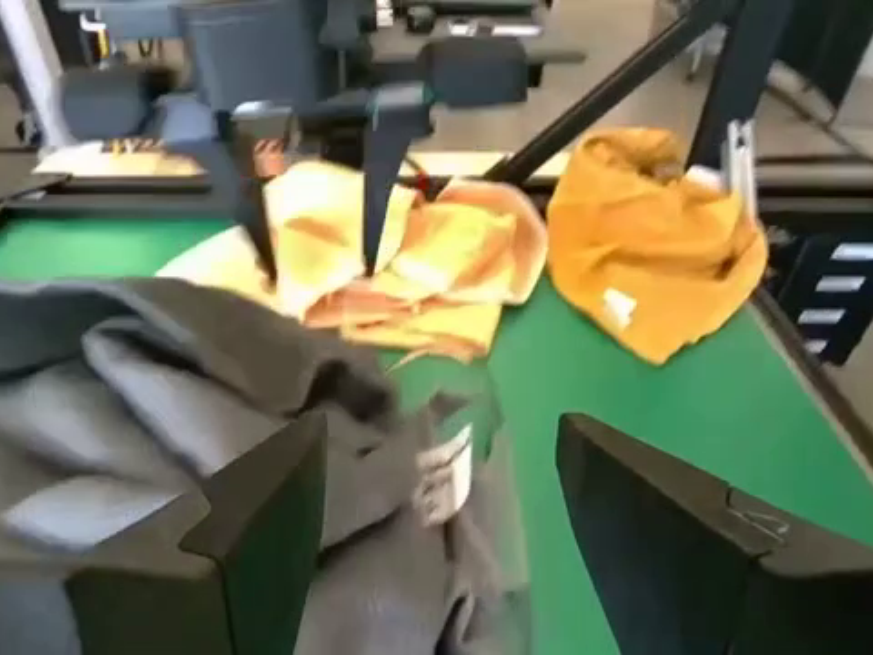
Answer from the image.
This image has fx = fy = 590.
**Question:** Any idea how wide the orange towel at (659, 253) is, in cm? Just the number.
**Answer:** 18.6

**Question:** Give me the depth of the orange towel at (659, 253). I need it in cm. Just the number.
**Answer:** 49.8

